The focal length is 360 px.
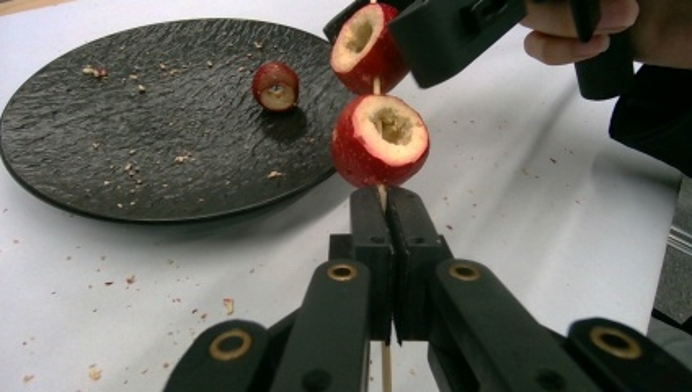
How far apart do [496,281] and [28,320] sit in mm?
176

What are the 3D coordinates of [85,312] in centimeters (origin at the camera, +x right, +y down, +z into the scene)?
(-10.8, 4.8, 14.5)

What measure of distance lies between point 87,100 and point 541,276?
27.5cm

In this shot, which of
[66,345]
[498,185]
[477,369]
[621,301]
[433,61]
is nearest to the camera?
[477,369]

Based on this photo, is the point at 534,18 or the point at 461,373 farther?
the point at 534,18

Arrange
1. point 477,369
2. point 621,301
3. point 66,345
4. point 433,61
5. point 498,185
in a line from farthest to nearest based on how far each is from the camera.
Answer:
point 498,185 → point 621,301 → point 66,345 → point 433,61 → point 477,369

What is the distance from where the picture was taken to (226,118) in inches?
8.76

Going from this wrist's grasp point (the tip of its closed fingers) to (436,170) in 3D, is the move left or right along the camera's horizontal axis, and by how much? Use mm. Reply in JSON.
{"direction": "right", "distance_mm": 46}

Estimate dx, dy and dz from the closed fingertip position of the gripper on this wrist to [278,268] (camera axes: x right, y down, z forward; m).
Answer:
(-0.042, 0.026, 0.053)

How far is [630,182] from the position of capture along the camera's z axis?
225 mm

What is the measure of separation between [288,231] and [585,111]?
25.2 cm

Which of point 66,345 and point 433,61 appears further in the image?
point 66,345

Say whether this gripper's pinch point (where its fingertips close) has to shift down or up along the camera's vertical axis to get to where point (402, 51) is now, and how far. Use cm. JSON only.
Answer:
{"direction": "up", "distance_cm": 5.2}

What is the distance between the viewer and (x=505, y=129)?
253 millimetres

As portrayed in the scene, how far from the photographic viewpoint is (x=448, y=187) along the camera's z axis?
211mm

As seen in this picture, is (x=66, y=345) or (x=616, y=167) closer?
(x=66, y=345)

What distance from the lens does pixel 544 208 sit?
205 mm

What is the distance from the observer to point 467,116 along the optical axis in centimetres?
26.1

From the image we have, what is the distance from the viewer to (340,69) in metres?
0.11

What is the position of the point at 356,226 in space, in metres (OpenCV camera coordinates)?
(0.002, 0.007, 0.085)

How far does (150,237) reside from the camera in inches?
6.75

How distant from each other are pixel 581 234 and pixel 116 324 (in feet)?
0.76

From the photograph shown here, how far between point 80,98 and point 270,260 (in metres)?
0.16

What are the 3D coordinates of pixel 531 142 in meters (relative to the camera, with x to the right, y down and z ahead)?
(0.129, -0.037, 0.246)

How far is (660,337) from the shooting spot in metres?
0.28

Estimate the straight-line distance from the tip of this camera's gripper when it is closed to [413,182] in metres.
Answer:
0.10

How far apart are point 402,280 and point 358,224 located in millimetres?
17
